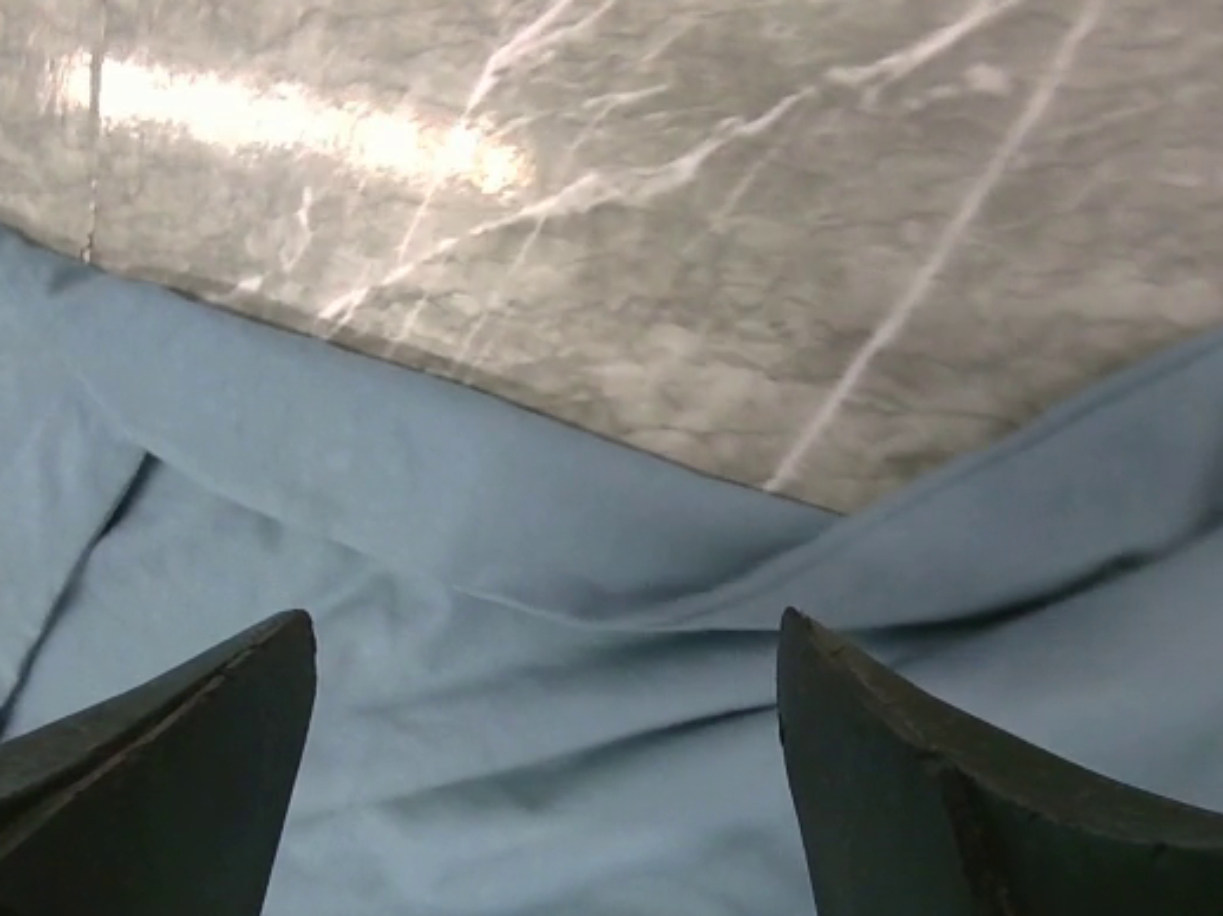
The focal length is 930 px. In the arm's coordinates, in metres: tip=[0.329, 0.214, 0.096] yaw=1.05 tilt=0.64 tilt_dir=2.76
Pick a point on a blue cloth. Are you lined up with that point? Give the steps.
Blue cloth: pixel (541, 879)
Where the gripper would land if it went straight down: (590, 521)
Gap right in the image ≈ -0.014 m
Gap up in the image ≈ -0.105 m
Image right, in the arm's axes = (cos(yaw), sin(yaw)) = (cos(1.05), sin(1.05)) = (0.498, 0.867)
Image up, in the arm's axes = (-sin(yaw), cos(yaw)) = (-0.867, 0.498)
Move = gap right × image right + gap up × image up = -0.014 × (0.498, 0.867) + (-0.105) × (-0.867, 0.498) = (0.084, -0.064) m
Target = tip + move = (0.329, 0.214) + (0.084, -0.064) = (0.413, 0.150) m
Length of the move = √(0.084² + (-0.064)²) = 0.106 m
Lined up (within 0.02 m)? 0.106 ≥ 0.02, so no
